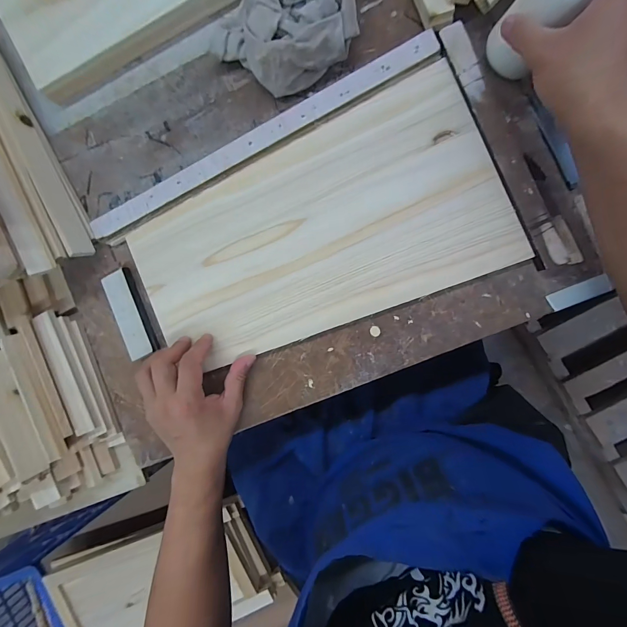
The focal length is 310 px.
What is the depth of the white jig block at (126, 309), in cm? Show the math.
Edge pixels: (110, 273), (143, 357)
Actual span ≈ 11.4 cm
Span in the image = √((143 − 110)² + (357 − 273)²) = 90 px
Depth = focal length × actual span / span in the image = 310 × 11.4 / 90 = 39.3 cm
